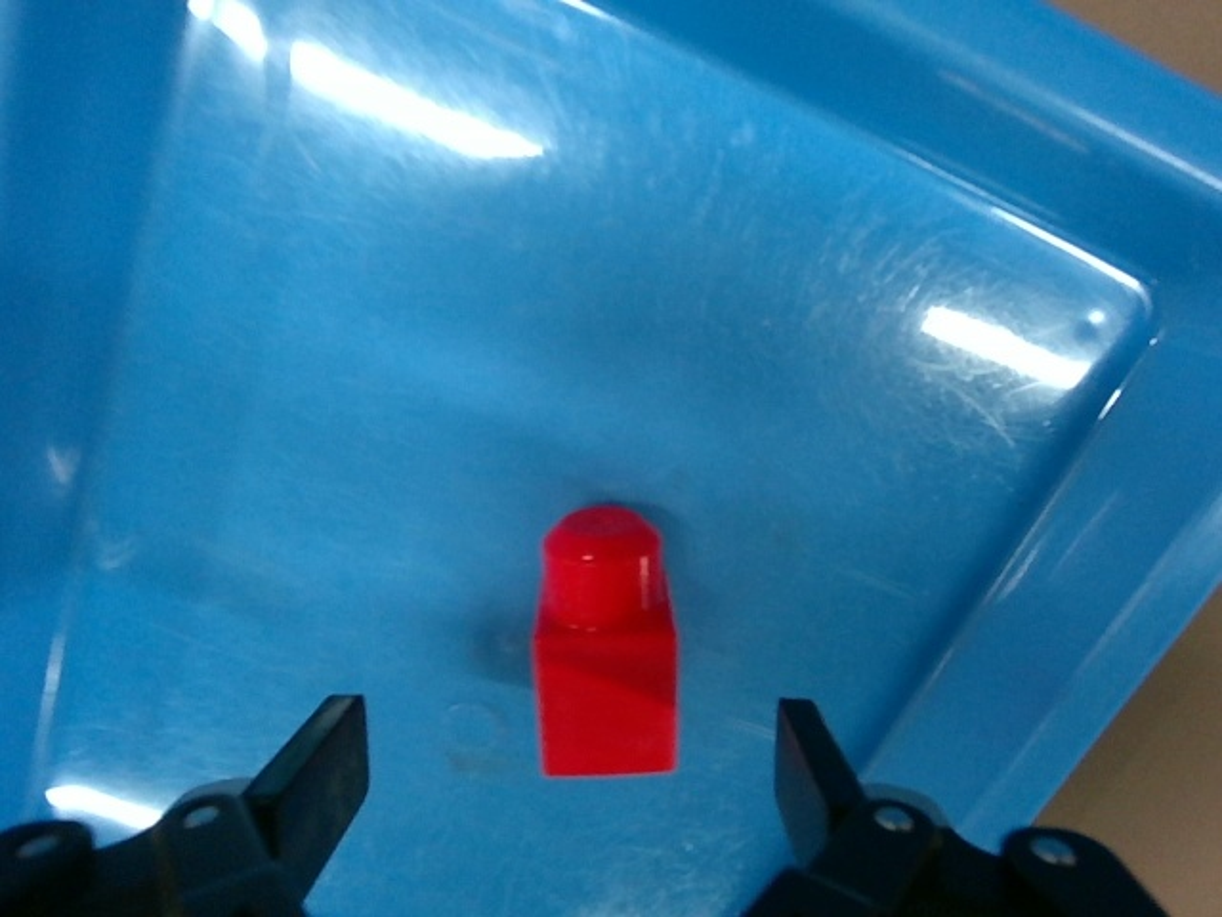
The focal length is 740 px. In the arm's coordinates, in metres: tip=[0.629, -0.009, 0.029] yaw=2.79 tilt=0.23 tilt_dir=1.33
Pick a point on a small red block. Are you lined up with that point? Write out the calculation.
Small red block: pixel (606, 650)
Spot straight below the gripper: (570, 746)
Offset right in the picture ≈ 0.009 m
Offset up in the picture ≈ 0.028 m
Picture right, in the arm's axes = (cos(yaw), sin(yaw)) = (cos(2.79), sin(2.79)) = (-0.939, 0.344)
Picture up, in the arm's axes = (-sin(yaw), cos(yaw)) = (-0.344, -0.939)
Move = offset right * picture right + offset up * picture up = 0.009 * (-0.939, 0.344) + 0.028 * (-0.344, -0.939) = (-0.018, -0.023) m
Goal = tip + move = (0.629, -0.009) + (-0.018, -0.023) = (0.611, -0.032) m
Distance to move = sqrt((-0.018)^2 + (-0.023)^2) = 0.029 m
Lined up (within 0.02 m)? 0.029 >= 0.02, so no
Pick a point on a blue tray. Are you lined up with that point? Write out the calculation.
Blue tray: pixel (344, 344)
Spot straight below the gripper: (570, 746)
Offset right in the picture ≈ -0.047 m
Offset up in the picture ≈ 0.086 m
Picture right, in the arm's axes = (cos(yaw), sin(yaw)) = (cos(2.79), sin(2.79)) = (-0.939, 0.344)
Picture up, in the arm's axes = (-sin(yaw), cos(yaw)) = (-0.344, -0.939)
Move = offset right * picture right + offset up * picture up = -0.047 * (-0.939, 0.344) + 0.086 * (-0.344, -0.939) = (0.015, -0.097) m
Goal = tip + move = (0.629, -0.009) + (0.015, -0.097) = (0.644, -0.106) m
Distance to move = sqrt(0.015^2 + (-0.097)^2) = 0.098 m
Lined up (within 0.02 m)? 0.098 >= 0.02, so no
